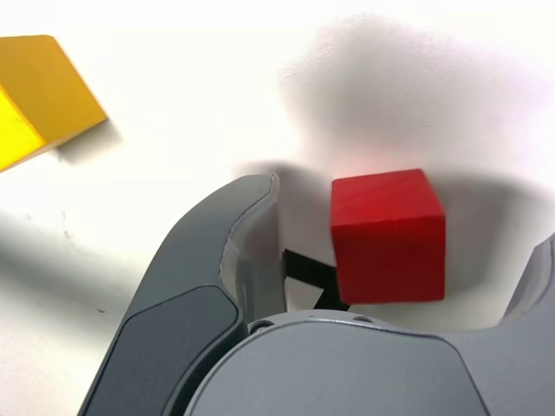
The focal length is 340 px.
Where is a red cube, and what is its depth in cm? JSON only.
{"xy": [389, 235], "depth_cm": 11.4}
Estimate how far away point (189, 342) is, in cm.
6.4
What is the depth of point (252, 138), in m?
0.154
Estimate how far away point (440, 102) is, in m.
0.132
